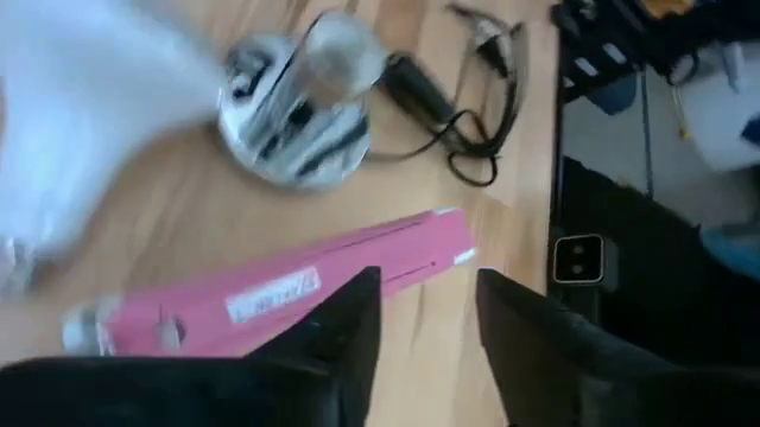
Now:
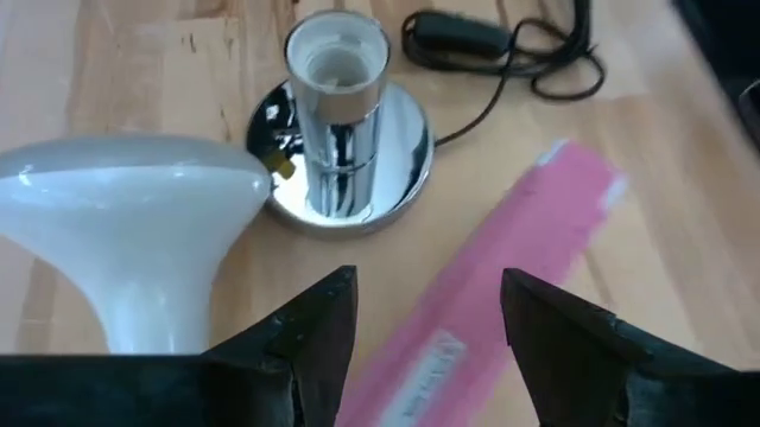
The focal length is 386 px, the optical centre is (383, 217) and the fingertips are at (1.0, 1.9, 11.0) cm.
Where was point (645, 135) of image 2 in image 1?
[496, 232]
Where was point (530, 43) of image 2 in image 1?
[463, 128]
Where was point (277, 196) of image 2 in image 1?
[221, 120]
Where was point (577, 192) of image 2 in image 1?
[444, 239]
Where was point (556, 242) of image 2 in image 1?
[416, 260]
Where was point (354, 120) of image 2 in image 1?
[324, 107]
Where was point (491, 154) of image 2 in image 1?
[398, 186]
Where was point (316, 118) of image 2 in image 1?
[293, 85]
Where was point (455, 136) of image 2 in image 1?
[381, 161]
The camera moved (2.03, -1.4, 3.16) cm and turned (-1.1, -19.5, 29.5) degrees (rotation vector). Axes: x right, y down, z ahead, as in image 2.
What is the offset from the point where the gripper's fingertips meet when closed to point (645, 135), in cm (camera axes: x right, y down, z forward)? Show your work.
Same point in image 1: (496, 232)
Lens distortion: small, but there's too little parallax to triangulate reliably
Depth ~ 20.9 cm
Right of the camera ~ 14.4 cm
Down from the camera ~ -4.5 cm
Offset = (right, down, depth) - fingertips = (14.4, -4.5, 20.9) - (1.0, 1.9, 11.0) = (13.4, -6.4, 9.9) cm
Between the fingers? no
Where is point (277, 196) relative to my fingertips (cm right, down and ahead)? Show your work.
Same point in image 1: (221, 120)
Lens distortion: small
Without the rotation = (221, 120) rotated by (1.1, 19.5, -29.5) degrees = (330, 175)
Disparity in x = 330 - 277 = 53 px
Pixels from centre = 330 - 383 = -53 px
Depth = (focal length * move right - pixels from centre * move ahead) / disparity = (386 * 2.03 - (-53) * 3.16) / 53 = (783.58 - (-167.48)) / 53 = 951.06 / 53 = 17.9 cm
Right of the camera = (x - centre x) * depth / focal length = (277 - 383) * 17.9 / 386 = -4.9 cm
Down from the camera = (y - centre y) * depth / focal length = (196 - 217) * 17.9 / 386 = -1.0 cm
Offset = (right, down, depth) - fingertips = (-4.9, -1.0, 17.9) - (1.0, 1.9, 11.0) = (-5.9, -2.9, 6.9) cm
Between the fingers? no
